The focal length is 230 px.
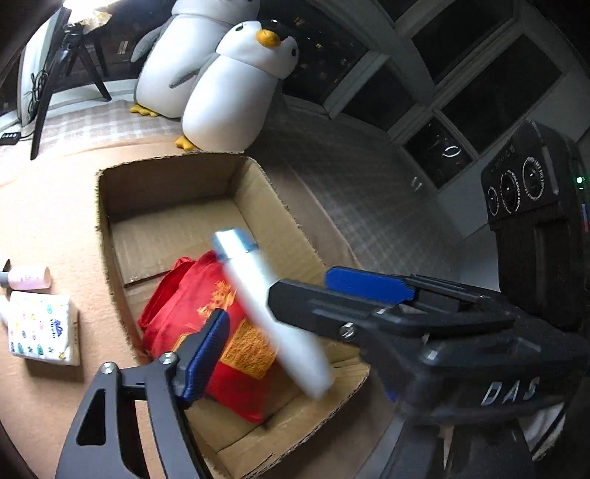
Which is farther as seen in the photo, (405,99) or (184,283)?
(405,99)

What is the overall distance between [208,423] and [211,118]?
33.0 cm

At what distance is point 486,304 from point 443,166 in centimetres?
131.2

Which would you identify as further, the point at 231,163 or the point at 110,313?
the point at 231,163

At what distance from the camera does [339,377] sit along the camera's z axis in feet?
0.603

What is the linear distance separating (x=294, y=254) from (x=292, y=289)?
0.448 feet

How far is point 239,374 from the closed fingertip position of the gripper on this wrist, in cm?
6.6

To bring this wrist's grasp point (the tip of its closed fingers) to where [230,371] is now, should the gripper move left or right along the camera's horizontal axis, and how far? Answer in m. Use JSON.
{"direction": "left", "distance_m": 0.045}

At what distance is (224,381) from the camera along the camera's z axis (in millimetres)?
135

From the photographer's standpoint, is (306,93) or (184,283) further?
(306,93)

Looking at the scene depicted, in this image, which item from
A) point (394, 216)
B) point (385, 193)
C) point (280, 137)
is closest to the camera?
point (280, 137)

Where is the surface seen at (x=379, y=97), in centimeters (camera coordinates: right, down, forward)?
(38.2, -70.0, 80.8)

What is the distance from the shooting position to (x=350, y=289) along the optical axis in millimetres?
139

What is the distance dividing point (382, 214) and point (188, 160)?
1.500 ft

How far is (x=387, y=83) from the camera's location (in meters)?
0.720

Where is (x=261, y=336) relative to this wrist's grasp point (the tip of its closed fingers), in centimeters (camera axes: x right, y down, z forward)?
(-2.4, 2.9, 2.9)

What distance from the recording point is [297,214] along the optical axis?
0.338m

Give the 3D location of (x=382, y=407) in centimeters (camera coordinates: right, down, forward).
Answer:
(11.8, 21.2, 23.9)

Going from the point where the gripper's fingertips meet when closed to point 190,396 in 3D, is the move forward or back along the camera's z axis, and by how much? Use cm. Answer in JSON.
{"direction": "back", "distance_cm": 6.9}

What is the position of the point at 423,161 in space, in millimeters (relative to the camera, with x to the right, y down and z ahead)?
(755, -527, 1115)

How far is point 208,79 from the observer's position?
0.205 m

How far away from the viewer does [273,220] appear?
0.775 feet

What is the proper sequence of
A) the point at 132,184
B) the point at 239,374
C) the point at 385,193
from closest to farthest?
the point at 239,374 → the point at 132,184 → the point at 385,193

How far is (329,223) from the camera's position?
369mm

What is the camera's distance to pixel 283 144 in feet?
1.435

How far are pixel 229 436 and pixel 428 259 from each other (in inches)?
24.66

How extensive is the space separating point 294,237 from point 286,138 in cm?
33.4
